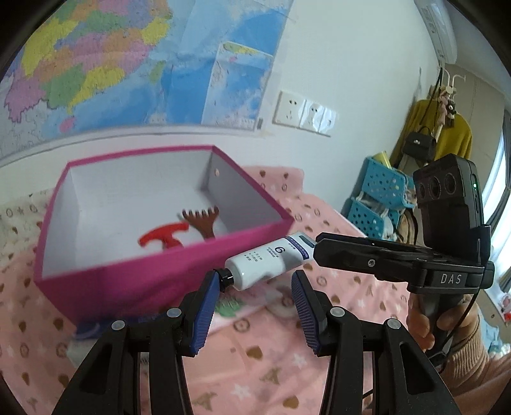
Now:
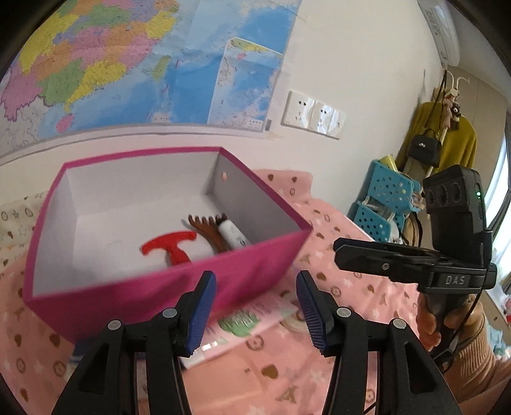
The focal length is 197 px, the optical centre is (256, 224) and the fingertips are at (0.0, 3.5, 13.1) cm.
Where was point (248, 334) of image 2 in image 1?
[234, 315]
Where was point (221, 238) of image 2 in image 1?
[212, 229]
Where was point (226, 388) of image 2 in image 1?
[213, 366]
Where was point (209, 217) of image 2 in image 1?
[201, 211]
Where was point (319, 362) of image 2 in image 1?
[302, 346]
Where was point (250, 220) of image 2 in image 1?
[240, 213]
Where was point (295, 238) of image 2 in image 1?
[277, 227]
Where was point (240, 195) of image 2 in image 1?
[232, 190]
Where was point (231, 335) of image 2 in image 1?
[218, 316]
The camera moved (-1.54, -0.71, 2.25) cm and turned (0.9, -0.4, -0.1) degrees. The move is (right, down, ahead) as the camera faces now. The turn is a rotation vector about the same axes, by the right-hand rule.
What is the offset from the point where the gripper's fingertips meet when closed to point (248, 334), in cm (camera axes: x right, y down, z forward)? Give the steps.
Match in image 1: (234, 315)
Lens distortion: too large to triangulate
Depth by eye ~ 17.9 cm
Right of the camera ~ -0.8 cm
Down from the camera ~ 11.2 cm
From the fingertips = (right, down, depth) - fingertips = (-0.8, 11.2, 17.9) - (0.0, 3.5, 13.1) = (-0.8, 7.7, 4.8) cm
Between the fingers? no
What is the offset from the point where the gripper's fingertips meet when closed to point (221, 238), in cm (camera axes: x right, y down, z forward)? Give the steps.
Match in image 1: (212, 229)
Lens distortion: small
With the camera's turn undone = (212, 229) rotated by (-0.9, 0.4, 0.1) degrees = (213, 232)
Shift in x = 213 - 221 = -8 px, too small to triangulate
Depth by eye ~ 29.6 cm
Right of the camera ~ -5.4 cm
Down from the camera ~ 2.2 cm
From the fingertips = (right, down, depth) - fingertips = (-5.4, 2.2, 29.6) - (0.0, 3.5, 13.1) = (-5.4, -1.3, 16.5) cm
Between the fingers? no
